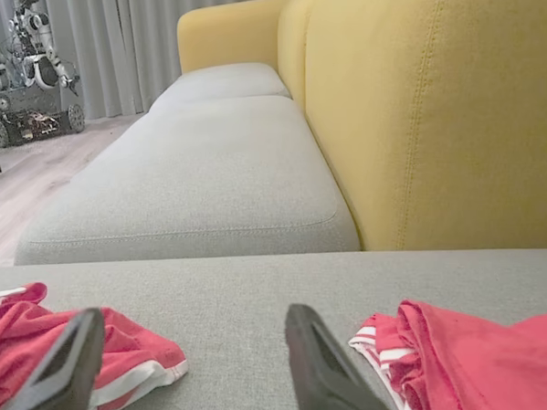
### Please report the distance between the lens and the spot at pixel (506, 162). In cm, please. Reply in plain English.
Looking through the camera, the spot at pixel (506, 162) is about 58.9 centimetres away.

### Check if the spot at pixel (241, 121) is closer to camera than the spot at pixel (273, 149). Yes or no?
no

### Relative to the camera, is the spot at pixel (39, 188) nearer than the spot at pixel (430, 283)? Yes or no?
no

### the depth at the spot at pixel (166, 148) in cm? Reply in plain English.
Measured from the camera, the spot at pixel (166, 148) is 100.6 centimetres away.

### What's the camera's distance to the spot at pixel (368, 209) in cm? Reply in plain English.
The range from the camera to the spot at pixel (368, 209) is 70.9 centimetres.

